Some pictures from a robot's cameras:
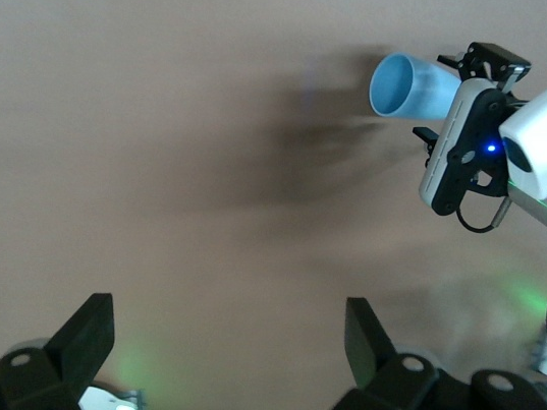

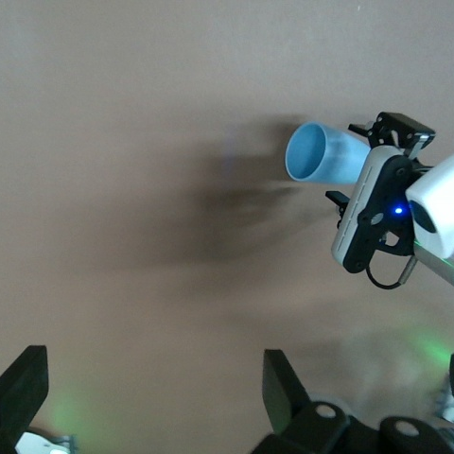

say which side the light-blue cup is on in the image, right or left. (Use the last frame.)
right
